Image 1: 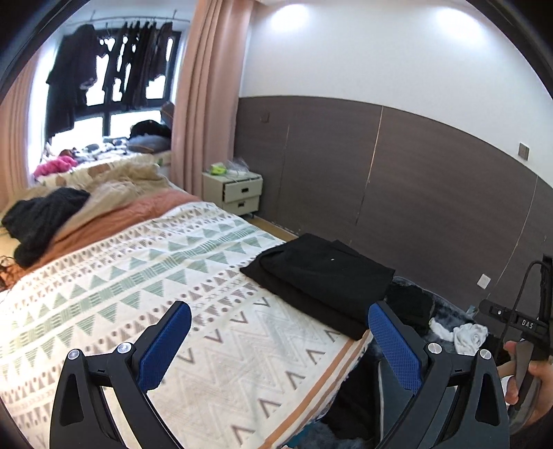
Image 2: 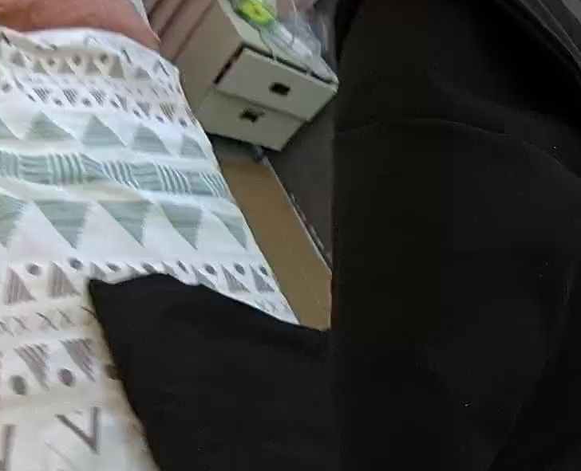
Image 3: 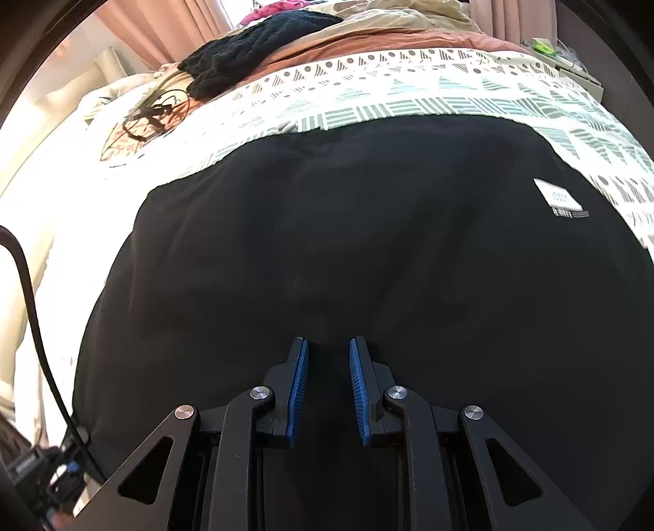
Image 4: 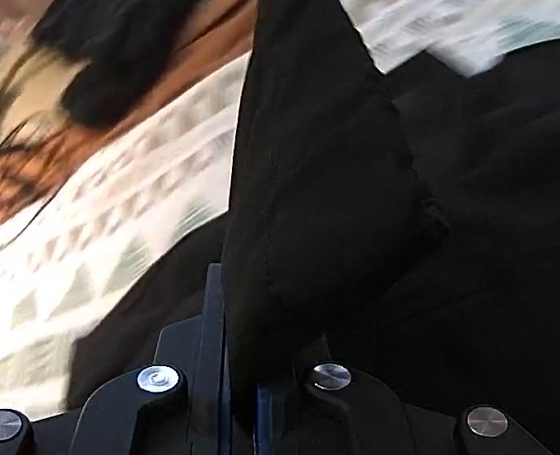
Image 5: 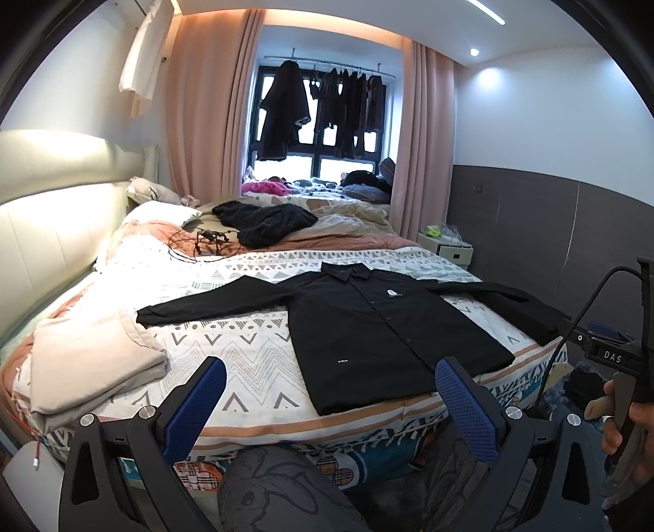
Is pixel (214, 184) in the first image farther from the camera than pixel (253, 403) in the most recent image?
Yes.
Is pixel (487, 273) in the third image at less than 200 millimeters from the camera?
Yes.
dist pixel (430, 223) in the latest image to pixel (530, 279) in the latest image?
1024 millimeters.
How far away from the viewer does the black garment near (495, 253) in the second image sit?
95 millimeters.
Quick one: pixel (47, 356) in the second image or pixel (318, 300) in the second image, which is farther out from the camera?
Pixel (318, 300) in the second image.
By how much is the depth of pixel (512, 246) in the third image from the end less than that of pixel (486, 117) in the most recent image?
1446 millimeters.
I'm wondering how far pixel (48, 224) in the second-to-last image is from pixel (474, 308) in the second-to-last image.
569 millimeters.
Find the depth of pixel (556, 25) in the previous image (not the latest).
319 millimeters.
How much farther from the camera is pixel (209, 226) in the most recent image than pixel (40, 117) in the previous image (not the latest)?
481 millimeters.
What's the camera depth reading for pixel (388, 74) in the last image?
1955 millimeters.
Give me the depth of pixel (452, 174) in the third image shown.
133 millimeters.
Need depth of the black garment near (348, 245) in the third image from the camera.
131 millimeters.
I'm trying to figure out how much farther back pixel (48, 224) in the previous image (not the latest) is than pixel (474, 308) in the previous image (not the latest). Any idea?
411 millimeters.
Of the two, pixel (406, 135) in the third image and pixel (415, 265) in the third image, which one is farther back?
Pixel (406, 135) in the third image.
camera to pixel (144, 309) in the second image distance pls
421 millimeters.
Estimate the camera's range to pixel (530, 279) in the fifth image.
1384 millimeters.
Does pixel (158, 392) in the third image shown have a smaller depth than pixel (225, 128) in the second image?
Yes.
